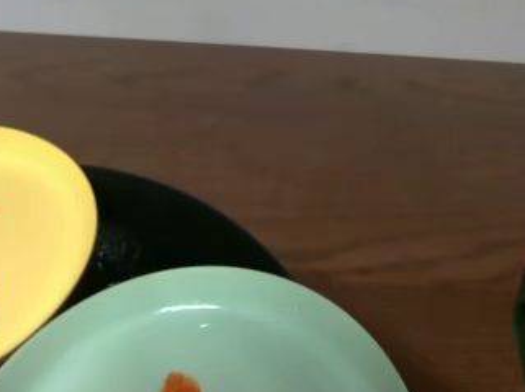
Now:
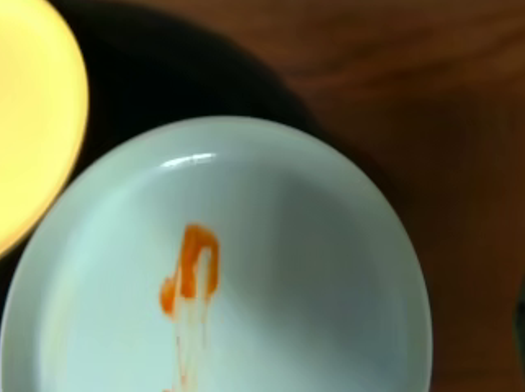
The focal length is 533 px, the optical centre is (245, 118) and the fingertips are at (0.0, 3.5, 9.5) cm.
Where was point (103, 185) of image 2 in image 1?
[93, 322]
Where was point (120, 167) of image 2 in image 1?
[113, 305]
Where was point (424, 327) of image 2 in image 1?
out of view
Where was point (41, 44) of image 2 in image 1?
[60, 200]
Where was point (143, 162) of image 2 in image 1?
[137, 304]
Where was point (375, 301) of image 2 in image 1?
out of view
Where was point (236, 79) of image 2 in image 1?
[234, 247]
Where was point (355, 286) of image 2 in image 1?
out of view
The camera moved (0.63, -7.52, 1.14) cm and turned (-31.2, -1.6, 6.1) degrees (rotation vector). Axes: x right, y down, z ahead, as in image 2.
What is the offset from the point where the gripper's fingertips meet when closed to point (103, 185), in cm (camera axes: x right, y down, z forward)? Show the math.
Match in image 1: (93, 322)
Lens distortion: small
With the camera's turn undone = (93, 322) rotated by (31.2, 1.6, -6.1) degrees = (123, 35)
Shift in y = 35 - 185 = -150 px
Pixels from centre = 35 - 118 = -83 px
Depth = (focal length × move down - pixels from centre × move ahead) / shift = (533 × (-7.52) - (-83) × 1.14) / (-150) = (-4008.16 - (-94.62)) / (-150) = -3913.54 / (-150) = 26.1 cm
Right of the camera = (x - centre x) × depth / focal length = (103 - 245) × 26.1 / 533 = -7.0 cm
Down from the camera = (y - centre y) × depth / focal length = (185 - 118) × 26.1 / 533 = 3.3 cm
Offset = (right, down, depth) - fingertips = (-7.0, 3.3, 26.1) - (0.0, 3.5, 9.5) = (-7.0, -0.2, 16.6) cm
If I closed now, would that point be between the fingertips? no
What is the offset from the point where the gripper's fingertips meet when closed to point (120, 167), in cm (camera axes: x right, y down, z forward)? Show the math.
Match in image 1: (113, 305)
Lens distortion: small
With the camera's turn undone = (113, 305) rotated by (31.2, 1.6, -6.1) degrees = (138, 18)
Shift in y = 18 - 167 = -149 px
Pixels from centre = 18 - 118 = -100 px
Depth = (focal length × move down - pixels from centre × move ahead) / shift = (533 × (-7.52) - (-100) × 1.14) / (-149) = (-4008.16 - (-114)) / (-149) = -3894.16 / (-149) = 26.1 cm
Right of the camera = (x - centre x) × depth / focal length = (120 - 245) × 26.1 / 533 = -6.1 cm
Down from the camera = (y - centre y) × depth / focal length = (167 - 118) × 26.1 / 533 = 2.4 cm
Offset = (right, down, depth) - fingertips = (-6.1, 2.4, 26.1) - (0.0, 3.5, 9.5) = (-6.1, -1.1, 16.6) cm
If I closed now, would that point be between the fingertips? no
